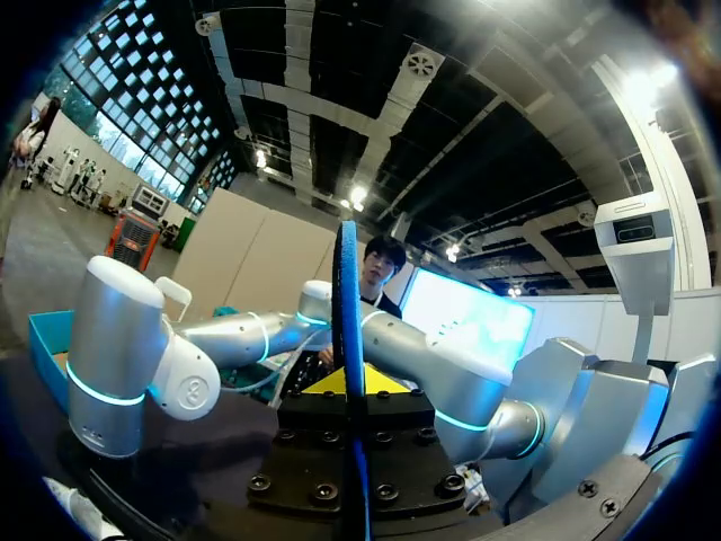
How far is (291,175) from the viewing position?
8.387 metres

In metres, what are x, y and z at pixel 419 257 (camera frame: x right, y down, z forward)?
(2.323, -0.713, 8.843)

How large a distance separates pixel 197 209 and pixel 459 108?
901.6 centimetres

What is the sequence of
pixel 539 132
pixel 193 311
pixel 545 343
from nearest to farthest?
pixel 545 343
pixel 193 311
pixel 539 132

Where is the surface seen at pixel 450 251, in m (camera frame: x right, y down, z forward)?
(3.302, -0.880, 8.134)

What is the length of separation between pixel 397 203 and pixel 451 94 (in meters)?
4.201

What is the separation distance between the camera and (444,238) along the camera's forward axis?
26.027 ft

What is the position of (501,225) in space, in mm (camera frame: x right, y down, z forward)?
(4385, -1539, 6235)

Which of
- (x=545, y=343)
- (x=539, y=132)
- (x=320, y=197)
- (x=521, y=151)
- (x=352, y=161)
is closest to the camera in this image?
(x=545, y=343)

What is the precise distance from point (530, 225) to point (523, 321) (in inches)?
230.31

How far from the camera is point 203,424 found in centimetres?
51.7

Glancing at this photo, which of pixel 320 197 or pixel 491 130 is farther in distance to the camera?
pixel 320 197

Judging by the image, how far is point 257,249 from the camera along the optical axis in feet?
7.308

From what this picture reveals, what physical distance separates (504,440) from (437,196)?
7.250m

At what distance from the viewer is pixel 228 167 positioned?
26.295 feet

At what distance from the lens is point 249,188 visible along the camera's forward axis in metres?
8.440

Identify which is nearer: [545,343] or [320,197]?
[545,343]

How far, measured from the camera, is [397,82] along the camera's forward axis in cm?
405.3

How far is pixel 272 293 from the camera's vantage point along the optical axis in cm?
218.3

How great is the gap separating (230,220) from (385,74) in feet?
15.534

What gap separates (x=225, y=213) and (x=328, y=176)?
6412 millimetres

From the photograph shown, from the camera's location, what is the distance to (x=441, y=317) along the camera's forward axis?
1787mm

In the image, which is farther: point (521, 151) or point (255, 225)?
point (521, 151)
